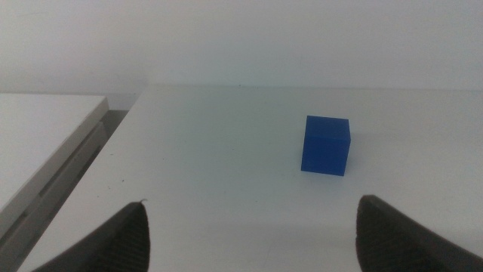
Along the camera's viewing axis, the blue cube is 38.3cm out.
The estimated width of the blue cube is 5.0cm.
